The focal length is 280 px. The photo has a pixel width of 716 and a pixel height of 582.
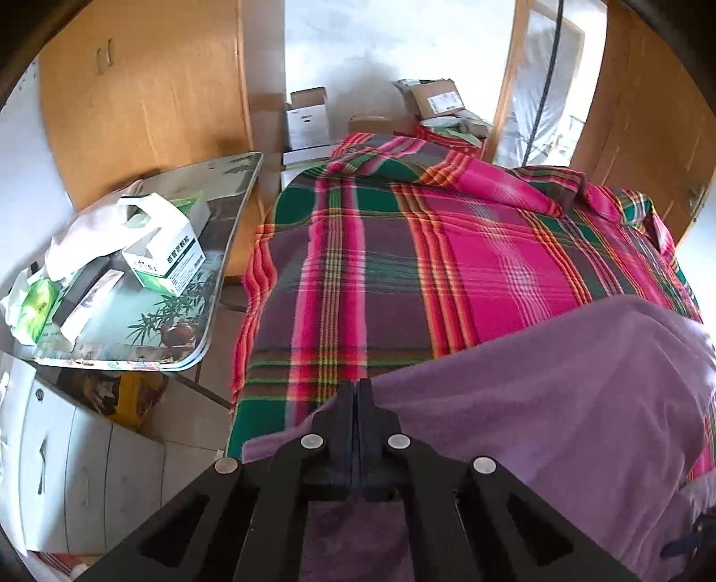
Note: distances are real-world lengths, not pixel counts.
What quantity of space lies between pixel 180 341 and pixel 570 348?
0.37 m

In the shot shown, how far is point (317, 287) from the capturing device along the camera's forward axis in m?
0.16

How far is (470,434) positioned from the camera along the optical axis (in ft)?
0.35

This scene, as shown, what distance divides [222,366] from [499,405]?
880mm

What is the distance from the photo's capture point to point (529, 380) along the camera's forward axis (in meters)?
0.12

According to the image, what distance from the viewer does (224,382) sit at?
795mm

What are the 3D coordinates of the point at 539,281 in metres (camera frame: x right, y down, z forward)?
(0.148, -0.026, 0.184)

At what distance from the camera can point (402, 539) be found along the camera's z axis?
81mm

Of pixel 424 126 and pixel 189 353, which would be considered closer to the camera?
pixel 189 353

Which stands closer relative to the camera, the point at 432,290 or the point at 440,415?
the point at 440,415

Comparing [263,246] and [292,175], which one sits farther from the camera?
[292,175]

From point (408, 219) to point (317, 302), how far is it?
0.11 meters

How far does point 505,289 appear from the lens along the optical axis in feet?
0.58

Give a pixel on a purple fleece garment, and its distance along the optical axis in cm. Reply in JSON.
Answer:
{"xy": [560, 403], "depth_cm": 11.3}

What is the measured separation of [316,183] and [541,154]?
6.168 ft

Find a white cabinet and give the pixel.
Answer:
(81, 470)

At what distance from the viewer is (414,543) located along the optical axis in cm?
4.4

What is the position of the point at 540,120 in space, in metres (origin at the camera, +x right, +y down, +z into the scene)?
(1.141, -1.192, 1.068)

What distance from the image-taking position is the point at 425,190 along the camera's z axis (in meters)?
0.25

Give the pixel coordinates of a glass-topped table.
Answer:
[224, 251]
